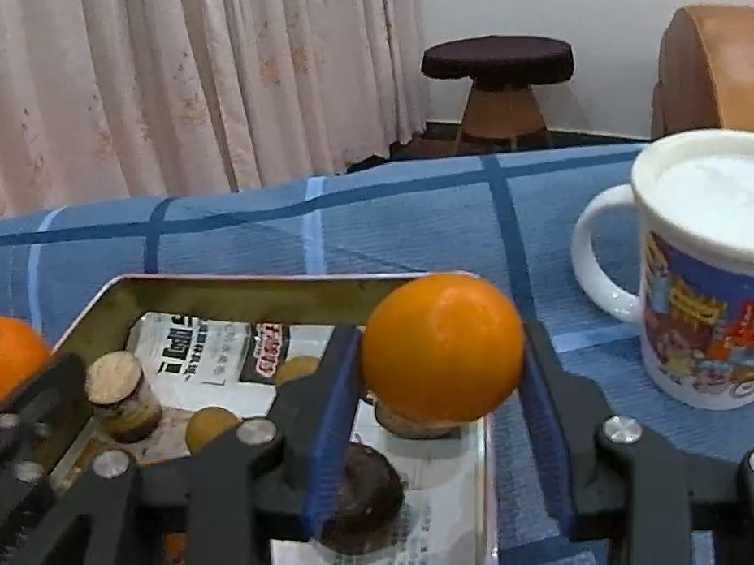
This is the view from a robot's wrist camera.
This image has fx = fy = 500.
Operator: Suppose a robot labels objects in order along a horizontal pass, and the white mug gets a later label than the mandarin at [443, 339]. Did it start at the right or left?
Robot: left
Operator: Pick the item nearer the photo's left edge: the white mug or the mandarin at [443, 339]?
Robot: the mandarin
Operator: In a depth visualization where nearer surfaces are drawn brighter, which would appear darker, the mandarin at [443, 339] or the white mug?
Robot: the white mug
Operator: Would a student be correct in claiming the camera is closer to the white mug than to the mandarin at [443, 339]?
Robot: no
